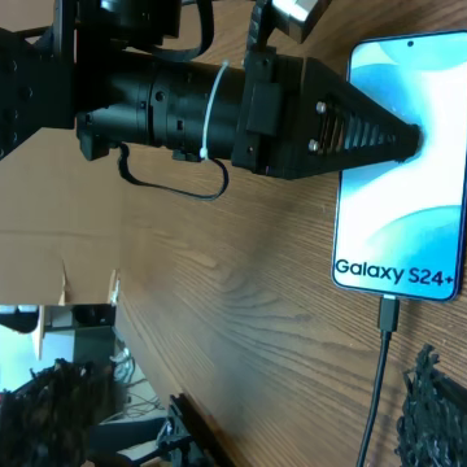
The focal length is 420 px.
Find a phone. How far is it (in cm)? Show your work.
Location: (404, 199)
Endpoints: (395, 295), (417, 35)
Size in pixels = √((417 − 395)² + (295 − 35)²) = 261 px
Actual size ≈ 16.4 cm
Depth = focal length × actual size ÷ size in pixels = 420 × 16.4 ÷ 261 = 26.4 cm
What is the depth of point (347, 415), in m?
0.32
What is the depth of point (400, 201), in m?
0.27
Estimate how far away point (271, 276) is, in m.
0.41
